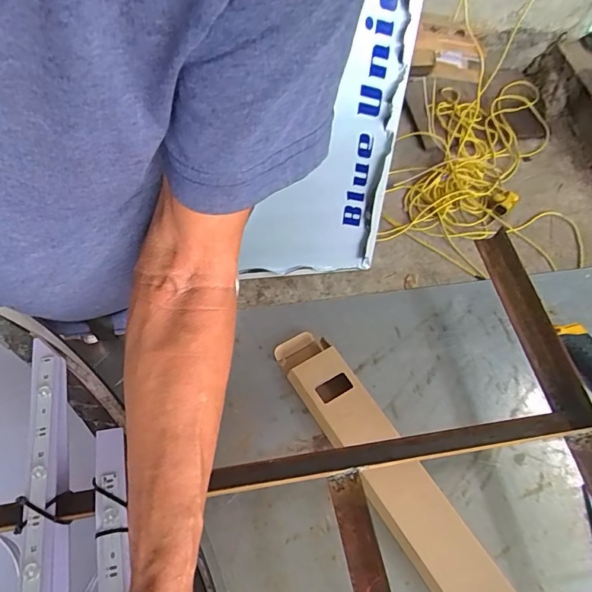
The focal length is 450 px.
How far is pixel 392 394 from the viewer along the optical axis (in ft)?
1.758

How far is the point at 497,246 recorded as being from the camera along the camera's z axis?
1.823ft

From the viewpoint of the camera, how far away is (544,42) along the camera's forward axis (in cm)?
197.5

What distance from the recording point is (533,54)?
198.6 cm

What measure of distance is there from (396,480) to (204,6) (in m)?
0.425

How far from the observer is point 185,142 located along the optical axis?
0.770ft

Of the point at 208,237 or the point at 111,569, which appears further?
the point at 111,569

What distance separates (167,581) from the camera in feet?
0.782

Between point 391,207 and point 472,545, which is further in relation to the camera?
point 391,207

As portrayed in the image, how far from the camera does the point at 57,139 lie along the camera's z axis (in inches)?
8.25

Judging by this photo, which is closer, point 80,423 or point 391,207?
point 80,423

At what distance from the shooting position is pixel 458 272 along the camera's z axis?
1.555 m

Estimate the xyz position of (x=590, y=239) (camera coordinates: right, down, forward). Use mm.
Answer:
(1038, -188, 1746)

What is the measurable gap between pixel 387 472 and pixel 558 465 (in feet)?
0.670

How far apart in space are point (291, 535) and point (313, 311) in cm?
27.1

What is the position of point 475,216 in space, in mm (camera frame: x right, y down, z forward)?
(622, -267, 1688)

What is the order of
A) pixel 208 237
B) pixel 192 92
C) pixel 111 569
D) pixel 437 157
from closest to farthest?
pixel 192 92 < pixel 208 237 < pixel 111 569 < pixel 437 157

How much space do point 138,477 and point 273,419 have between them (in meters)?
0.247

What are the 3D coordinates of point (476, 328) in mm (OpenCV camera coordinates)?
(226, 45, 594)

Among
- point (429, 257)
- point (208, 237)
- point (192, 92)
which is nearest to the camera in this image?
point (192, 92)

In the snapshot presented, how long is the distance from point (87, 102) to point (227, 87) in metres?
0.062

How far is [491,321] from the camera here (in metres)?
0.596

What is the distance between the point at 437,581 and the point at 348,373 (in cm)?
22.0
